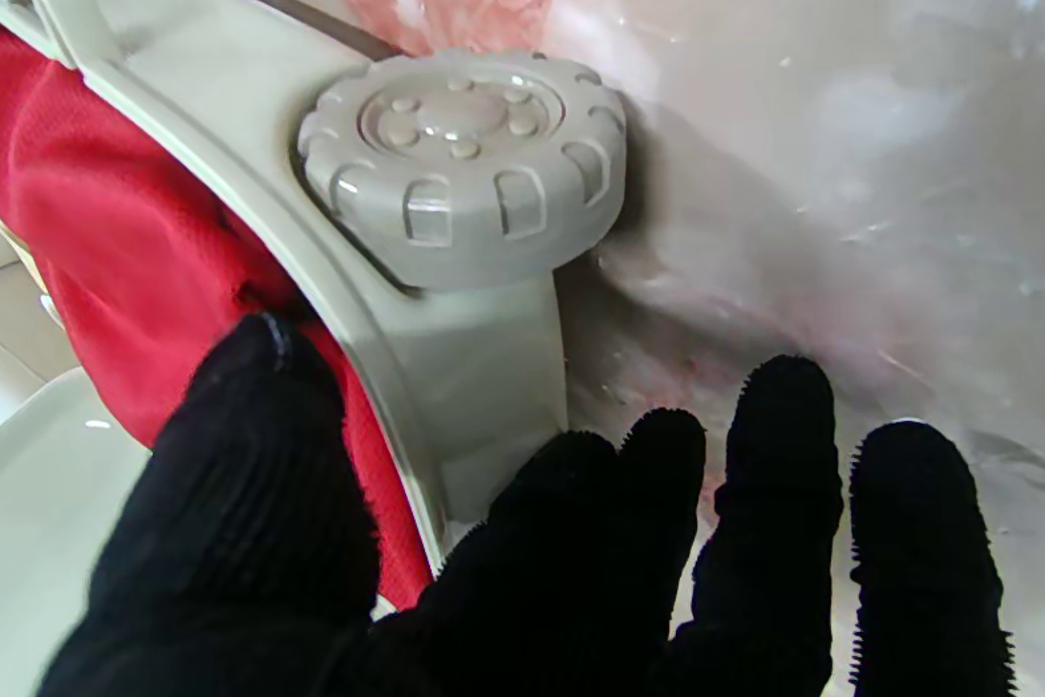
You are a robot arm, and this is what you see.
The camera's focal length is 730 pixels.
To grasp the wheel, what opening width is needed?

52 mm

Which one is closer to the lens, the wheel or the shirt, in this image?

the wheel

